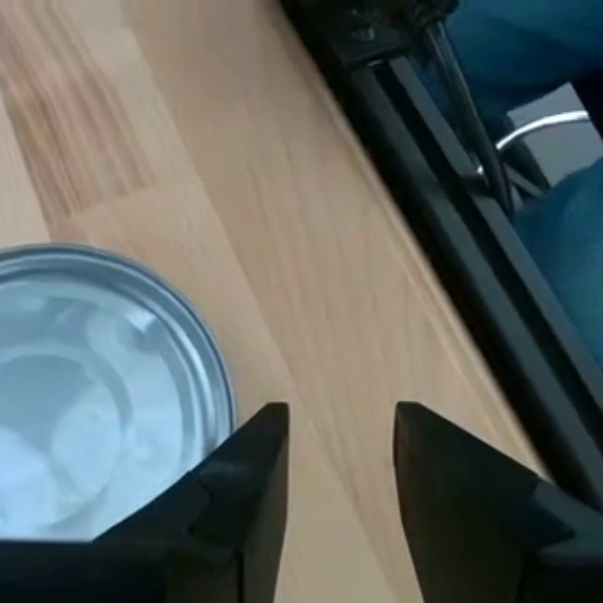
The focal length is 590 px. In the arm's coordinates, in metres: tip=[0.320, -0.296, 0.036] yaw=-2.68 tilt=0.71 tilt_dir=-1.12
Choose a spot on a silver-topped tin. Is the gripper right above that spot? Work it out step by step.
Silver-topped tin: pixel (29, 407)
Spot straight below the gripper: (324, 469)
Offset right in the picture ≈ -0.074 m
Offset up in the picture ≈ 0.013 m
Picture right, in the arm's axes = (cos(yaw), sin(yaw)) = (cos(-2.68), sin(-2.68)) = (-0.895, -0.445)
Picture up, in the arm's axes = (-sin(yaw), cos(yaw)) = (0.445, -0.895)
Move = offset right × picture right + offset up × picture up = -0.074 × (-0.895, -0.445) + 0.013 × (0.445, -0.895) = (0.072, 0.021) m
Goal = tip + move = (0.320, -0.296) + (0.072, 0.021) = (0.392, -0.275) m
Distance to move = √(0.072² + 0.021²) = 0.075 m
Lined up (within 0.02 m)? 0.075 ≥ 0.02, so no
